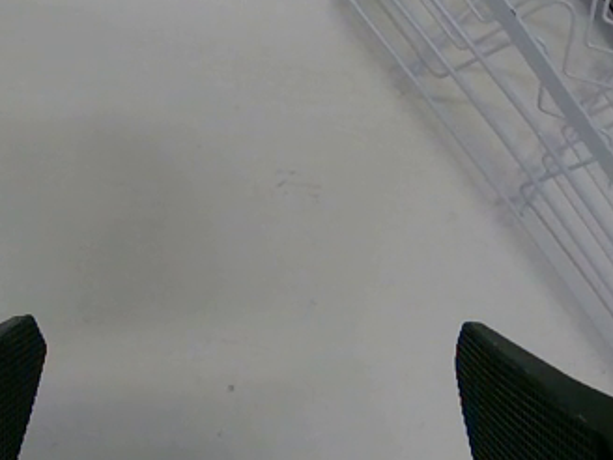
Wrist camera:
**Question:** Which has the larger distance to the camera, the point at [604, 260] or the point at [449, 417]?
**Answer:** the point at [604, 260]

**Question:** what depth is the point at [335, 2] at
**Answer:** 42.6cm

**Question:** distance camera the point at [311, 186]
**Answer:** 39.8cm

**Question:** Where along the depth axis is the point at [81, 429], counting from the camera?
**Answer:** 31.5cm

**Question:** The point at [251, 21] or the point at [60, 57], farther from camera?
**Answer:** the point at [251, 21]

**Question:** How far from the point at [60, 57] is the point at [449, 417]?
**Answer:** 28.6cm

